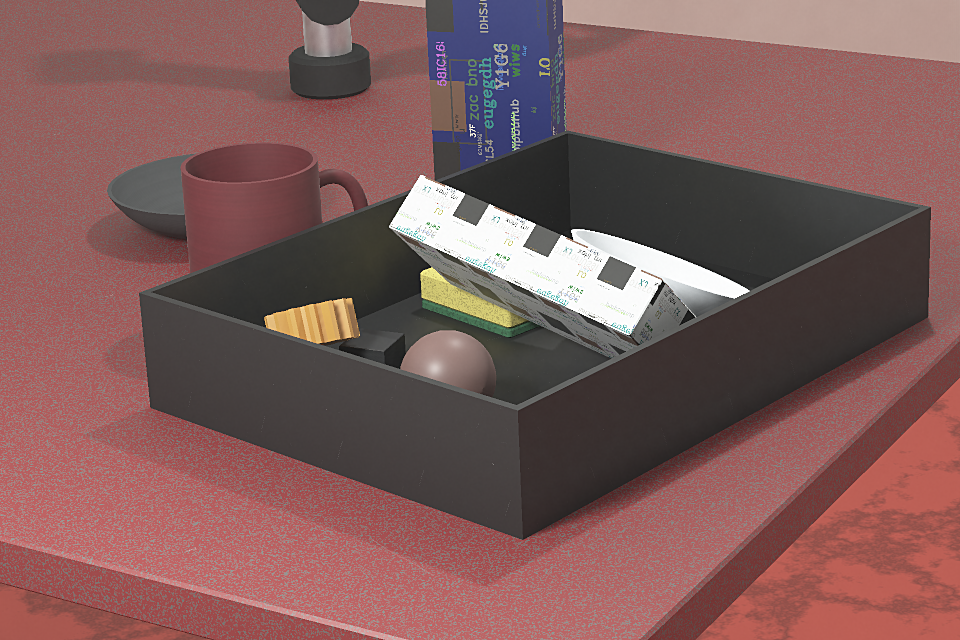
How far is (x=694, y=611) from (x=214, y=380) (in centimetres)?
34.9

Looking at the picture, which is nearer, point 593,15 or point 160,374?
point 160,374

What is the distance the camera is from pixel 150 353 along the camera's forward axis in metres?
1.463

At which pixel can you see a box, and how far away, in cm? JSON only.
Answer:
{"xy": [536, 271], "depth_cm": 143.5}

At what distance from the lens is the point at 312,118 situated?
2.048 meters

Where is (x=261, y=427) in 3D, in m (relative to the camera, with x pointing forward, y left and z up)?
(1.412, 0.127, -0.063)

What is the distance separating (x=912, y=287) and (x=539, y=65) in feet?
1.119

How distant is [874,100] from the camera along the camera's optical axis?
2.027 m

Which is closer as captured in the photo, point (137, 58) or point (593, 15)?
point (137, 58)

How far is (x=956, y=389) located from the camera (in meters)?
3.613

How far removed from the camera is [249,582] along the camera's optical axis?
4.125 ft

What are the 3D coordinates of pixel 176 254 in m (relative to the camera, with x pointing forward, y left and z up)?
(1.740, 0.218, 0.047)

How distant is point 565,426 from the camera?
1.297m

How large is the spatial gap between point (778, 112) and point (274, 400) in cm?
74.4

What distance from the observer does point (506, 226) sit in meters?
1.457

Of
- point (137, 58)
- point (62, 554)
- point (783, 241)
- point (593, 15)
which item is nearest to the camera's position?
point (62, 554)

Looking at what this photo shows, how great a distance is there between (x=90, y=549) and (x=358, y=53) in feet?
2.900

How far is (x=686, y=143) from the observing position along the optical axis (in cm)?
193.7
